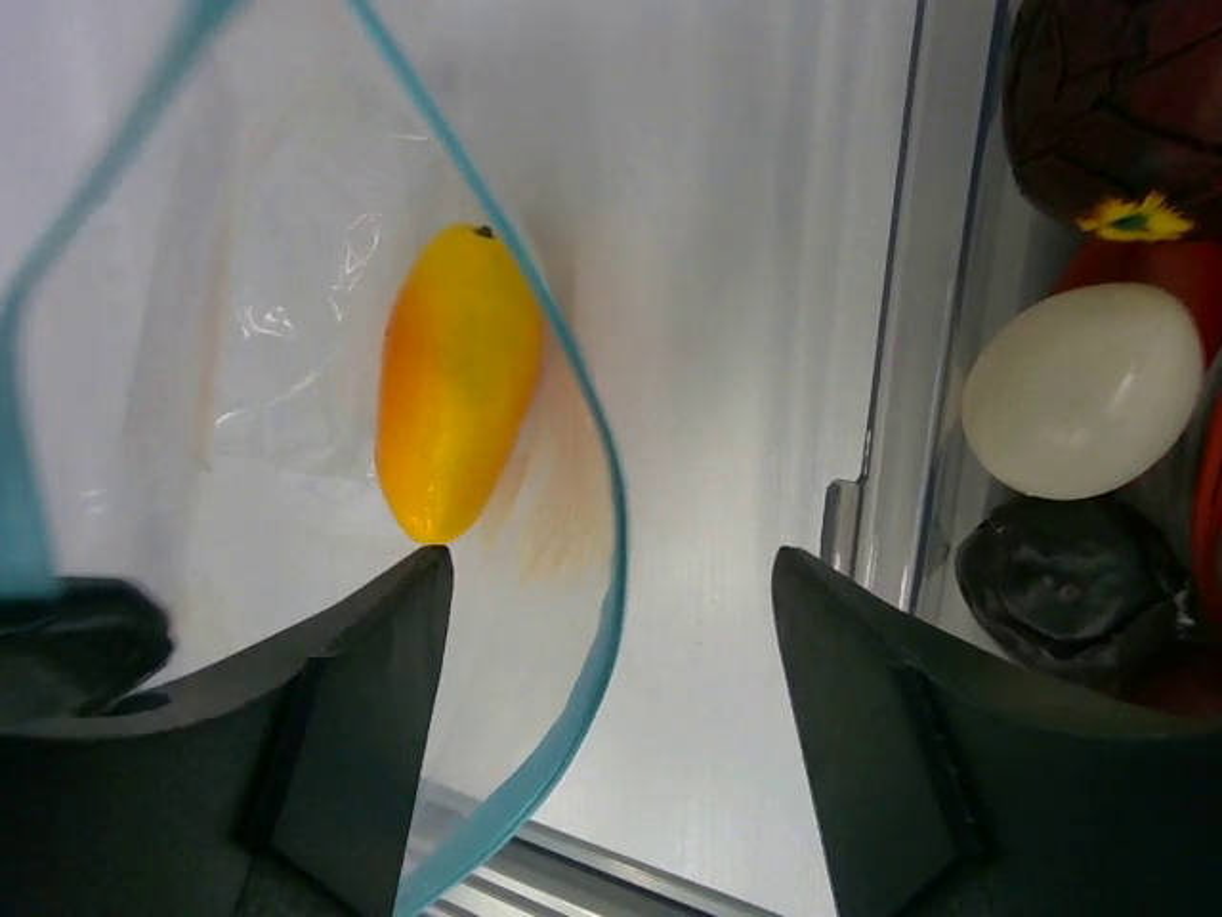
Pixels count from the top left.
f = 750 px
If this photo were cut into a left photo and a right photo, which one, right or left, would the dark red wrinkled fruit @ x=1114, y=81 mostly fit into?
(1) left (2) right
2
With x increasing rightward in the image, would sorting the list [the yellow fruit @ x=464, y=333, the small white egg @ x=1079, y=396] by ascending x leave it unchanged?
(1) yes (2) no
1
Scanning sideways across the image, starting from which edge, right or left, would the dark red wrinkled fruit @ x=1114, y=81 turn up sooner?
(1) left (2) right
2
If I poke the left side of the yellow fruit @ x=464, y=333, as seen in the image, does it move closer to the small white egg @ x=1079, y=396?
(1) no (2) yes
2
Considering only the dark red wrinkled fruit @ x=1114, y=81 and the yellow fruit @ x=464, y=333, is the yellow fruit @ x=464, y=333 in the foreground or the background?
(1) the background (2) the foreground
1
